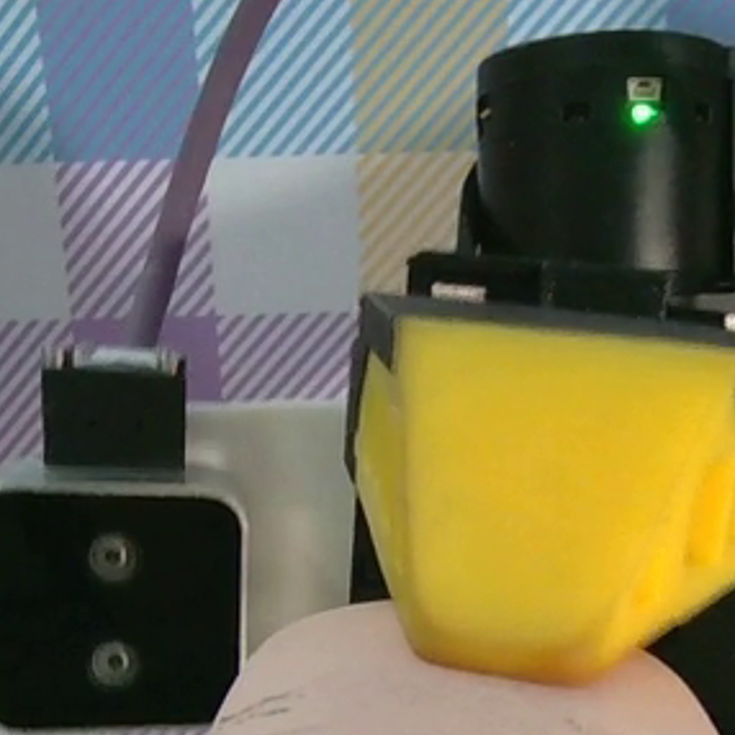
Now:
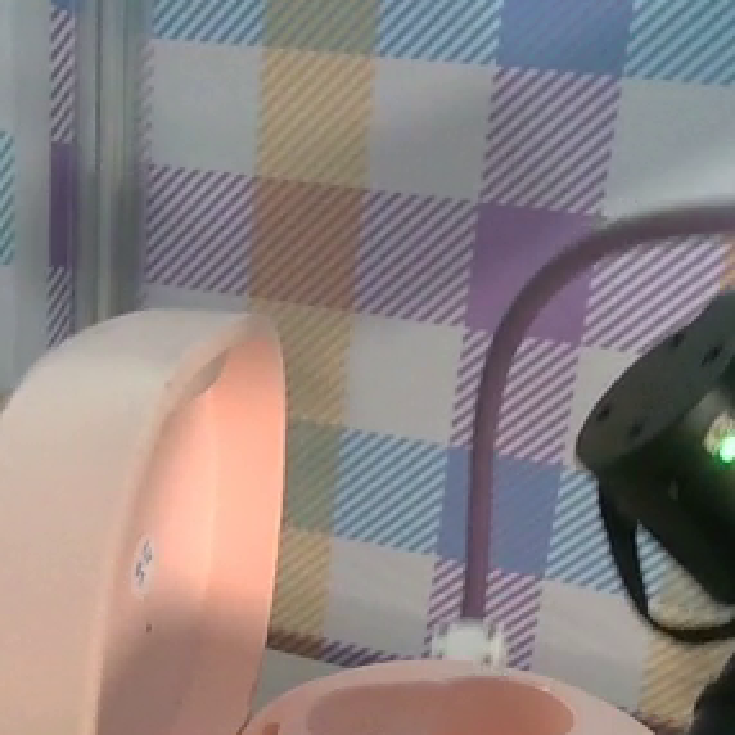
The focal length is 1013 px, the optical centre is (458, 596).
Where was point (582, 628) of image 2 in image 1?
out of view
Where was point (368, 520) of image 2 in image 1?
hidden
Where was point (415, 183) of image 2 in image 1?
out of view
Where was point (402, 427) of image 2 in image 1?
hidden
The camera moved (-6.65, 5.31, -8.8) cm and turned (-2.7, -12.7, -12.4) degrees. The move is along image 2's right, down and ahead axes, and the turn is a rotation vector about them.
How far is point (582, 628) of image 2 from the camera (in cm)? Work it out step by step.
Match in image 1: out of view, so can't triangulate
Depth ≈ 77.8 cm
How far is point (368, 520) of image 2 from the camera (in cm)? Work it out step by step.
Match in image 1: hidden, so can't triangulate
Depth ≈ 80.6 cm
